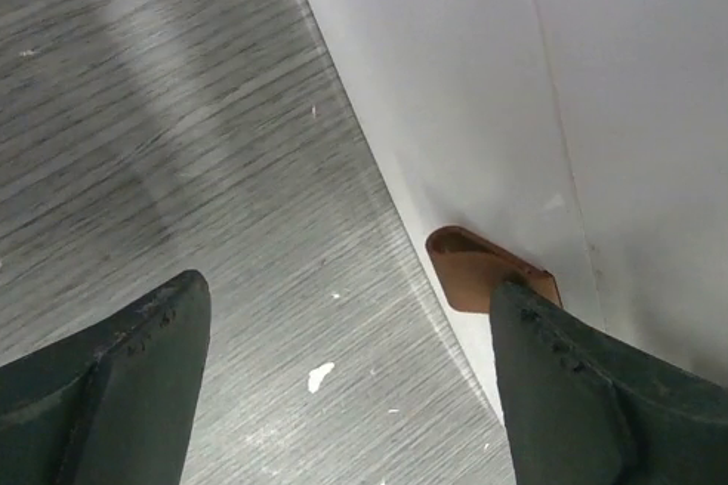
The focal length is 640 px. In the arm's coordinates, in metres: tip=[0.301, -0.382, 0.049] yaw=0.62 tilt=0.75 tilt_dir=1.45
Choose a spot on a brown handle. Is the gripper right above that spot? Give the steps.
Brown handle: at (475, 263)
Spot straight below the gripper: (292, 248)
Gap right in the picture ≈ 0.027 m
Gap up in the picture ≈ 0.005 m, after correcting for the viewing angle (in raw pixels, the point is below the landing spot)
Picture right, in the arm's axes = (cos(yaw), sin(yaw)) = (cos(0.62), sin(0.62)) = (0.814, 0.581)
Picture up, in the arm's axes = (-sin(yaw), cos(yaw)) = (-0.581, 0.814)
Move = gap right × picture right + gap up × picture up = 0.027 × (0.814, 0.581) + 0.005 × (-0.581, 0.814) = (0.019, 0.020) m
Goal = tip + move = (0.301, -0.382) + (0.019, 0.020) = (0.320, -0.362) m
Length of the move = √(0.019² + 0.020²) = 0.028 m
Lined up (within 0.02 m)? 0.028 ≥ 0.02, so no
